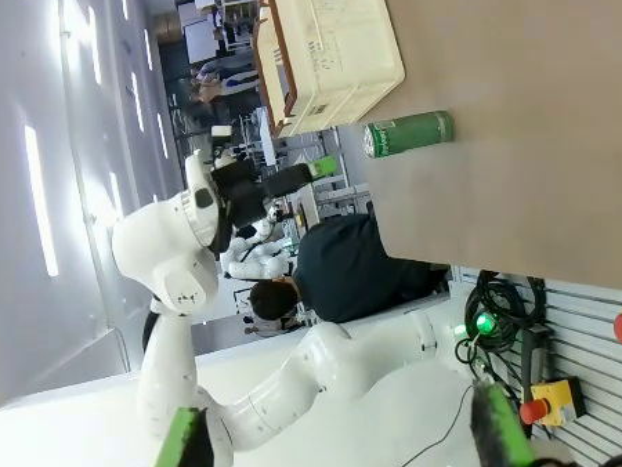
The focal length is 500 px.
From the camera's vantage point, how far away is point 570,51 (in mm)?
423

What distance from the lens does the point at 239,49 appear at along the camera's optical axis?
6.04 meters

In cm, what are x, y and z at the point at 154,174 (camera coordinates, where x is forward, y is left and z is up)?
(605.1, 198.3, 75.7)

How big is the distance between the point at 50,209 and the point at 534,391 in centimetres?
361.6

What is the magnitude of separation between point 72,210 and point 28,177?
81.0 cm

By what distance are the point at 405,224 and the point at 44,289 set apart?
2921 millimetres

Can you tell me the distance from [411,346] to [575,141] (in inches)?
25.66

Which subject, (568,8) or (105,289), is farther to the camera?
(105,289)

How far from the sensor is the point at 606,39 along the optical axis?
368 mm

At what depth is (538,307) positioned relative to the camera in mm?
818

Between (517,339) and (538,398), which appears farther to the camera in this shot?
(517,339)

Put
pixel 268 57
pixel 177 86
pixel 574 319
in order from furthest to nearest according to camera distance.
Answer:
pixel 177 86 → pixel 268 57 → pixel 574 319

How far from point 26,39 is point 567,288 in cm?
408.9

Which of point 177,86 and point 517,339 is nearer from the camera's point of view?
point 517,339

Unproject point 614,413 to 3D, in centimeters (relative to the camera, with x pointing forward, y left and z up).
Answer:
(63.9, -47.5, -27.8)

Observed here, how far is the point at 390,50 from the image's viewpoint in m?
0.83

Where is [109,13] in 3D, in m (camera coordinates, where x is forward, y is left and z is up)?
(5.223, 2.422, 2.654)

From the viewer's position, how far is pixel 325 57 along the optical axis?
0.81 m

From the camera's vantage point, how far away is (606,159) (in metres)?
0.41

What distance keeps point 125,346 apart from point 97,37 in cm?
340.9

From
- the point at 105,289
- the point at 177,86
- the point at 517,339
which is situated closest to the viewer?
the point at 517,339

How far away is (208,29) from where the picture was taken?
594.8cm

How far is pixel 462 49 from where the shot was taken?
0.63 metres
